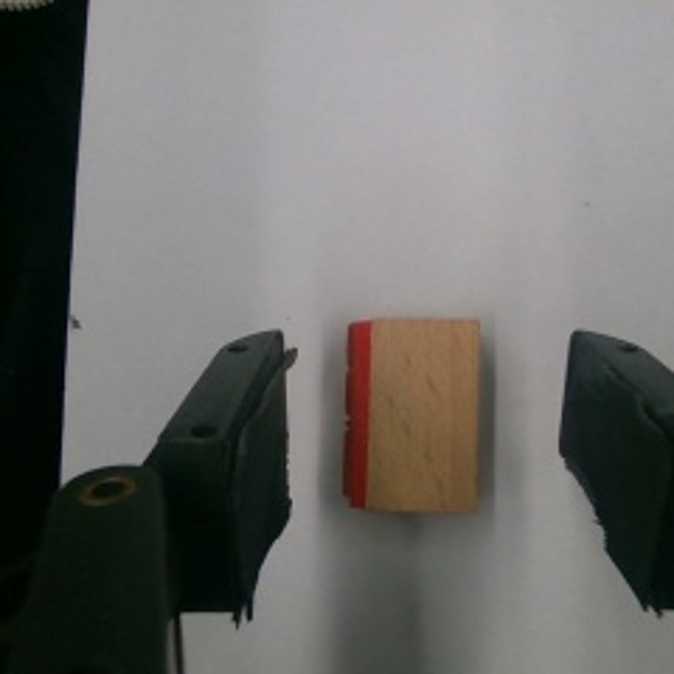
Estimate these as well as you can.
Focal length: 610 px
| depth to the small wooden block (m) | 0.113 |
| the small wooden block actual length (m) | 0.036 |
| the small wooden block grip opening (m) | 0.025 |
